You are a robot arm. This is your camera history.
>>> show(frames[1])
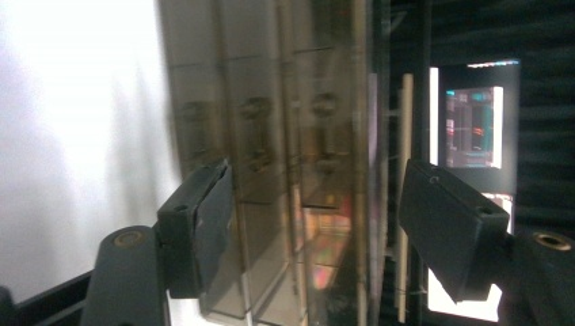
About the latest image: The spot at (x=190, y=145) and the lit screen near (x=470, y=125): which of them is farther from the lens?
the lit screen near (x=470, y=125)
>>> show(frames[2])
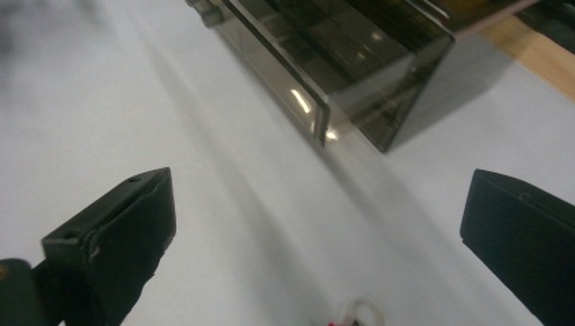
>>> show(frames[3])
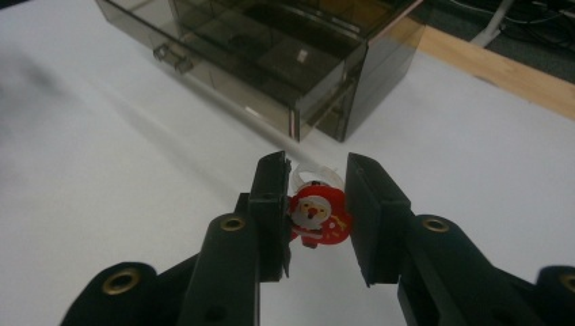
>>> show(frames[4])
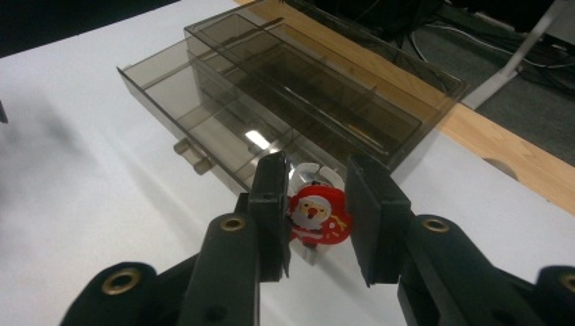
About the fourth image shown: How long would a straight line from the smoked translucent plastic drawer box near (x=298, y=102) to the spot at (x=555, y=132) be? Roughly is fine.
roughly 151 cm
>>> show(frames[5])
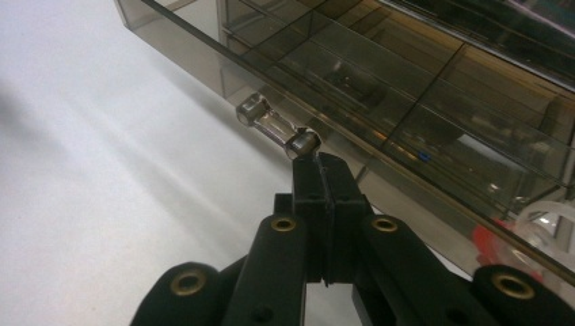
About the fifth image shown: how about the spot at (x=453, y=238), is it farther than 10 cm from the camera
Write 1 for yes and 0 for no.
0
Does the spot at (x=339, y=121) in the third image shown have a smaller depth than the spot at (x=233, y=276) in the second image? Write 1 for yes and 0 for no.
0
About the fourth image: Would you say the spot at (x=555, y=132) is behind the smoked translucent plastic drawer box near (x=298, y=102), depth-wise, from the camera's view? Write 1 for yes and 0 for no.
1
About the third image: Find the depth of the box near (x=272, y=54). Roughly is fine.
roughly 26 cm
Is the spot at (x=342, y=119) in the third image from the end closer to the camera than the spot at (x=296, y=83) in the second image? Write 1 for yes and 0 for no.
0
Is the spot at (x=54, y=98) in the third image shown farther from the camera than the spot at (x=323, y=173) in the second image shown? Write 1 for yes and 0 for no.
1
